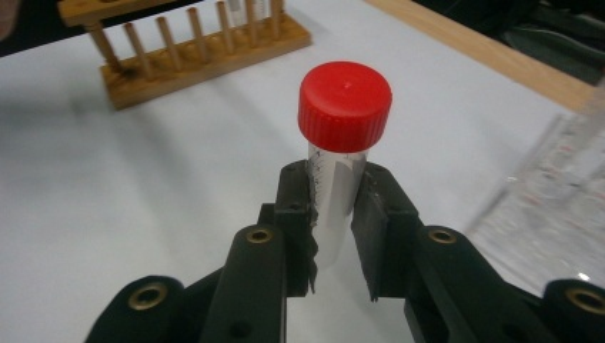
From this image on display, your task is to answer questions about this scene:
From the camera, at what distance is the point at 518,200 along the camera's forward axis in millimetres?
176

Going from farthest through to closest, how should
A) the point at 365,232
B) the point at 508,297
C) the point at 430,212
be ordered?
the point at 430,212
the point at 365,232
the point at 508,297

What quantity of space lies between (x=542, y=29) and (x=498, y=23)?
0.359 meters

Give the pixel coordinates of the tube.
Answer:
[336,193]

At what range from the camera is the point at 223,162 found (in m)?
0.278

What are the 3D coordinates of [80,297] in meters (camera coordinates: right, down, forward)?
(-0.147, 0.084, 0.204)

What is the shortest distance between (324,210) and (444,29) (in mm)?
472

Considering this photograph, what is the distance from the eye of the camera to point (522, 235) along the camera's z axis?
192 millimetres

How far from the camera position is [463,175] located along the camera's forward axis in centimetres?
26.6

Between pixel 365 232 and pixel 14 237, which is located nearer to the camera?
pixel 365 232

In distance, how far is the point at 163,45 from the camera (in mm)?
396

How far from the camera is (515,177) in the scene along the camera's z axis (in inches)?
6.94

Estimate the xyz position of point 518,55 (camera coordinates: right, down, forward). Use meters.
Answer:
(0.289, -0.155, 0.411)

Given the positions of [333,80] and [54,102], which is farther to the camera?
[54,102]

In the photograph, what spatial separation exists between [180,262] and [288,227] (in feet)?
0.571

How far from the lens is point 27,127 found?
30.5 centimetres

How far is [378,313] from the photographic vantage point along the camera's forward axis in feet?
0.650

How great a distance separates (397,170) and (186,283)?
188 millimetres
